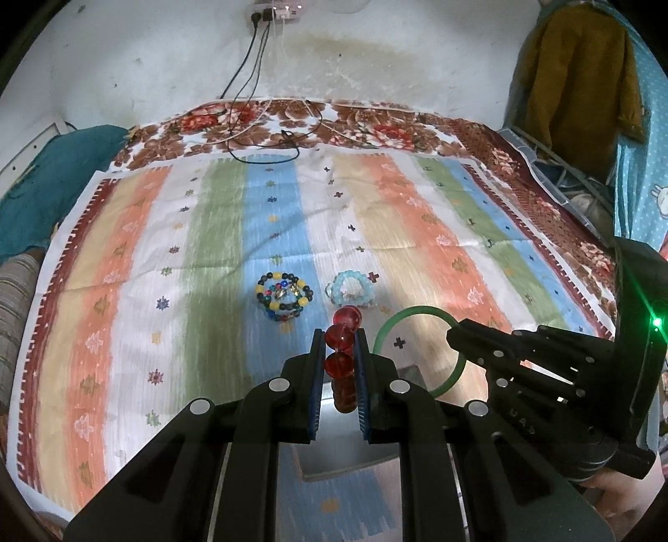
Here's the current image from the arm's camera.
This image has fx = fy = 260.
Question: please estimate depth for point (280, 302)
Answer: about 0.359 meters

Question: Give the 3D distance separating point (431, 95) and point (280, 302).
Answer: about 1.084 meters

Question: In terms of distance to the camera, which is greater: point (352, 110) or point (448, 214)?
Answer: point (352, 110)

Question: please estimate depth for point (142, 179)
Answer: about 0.511 meters

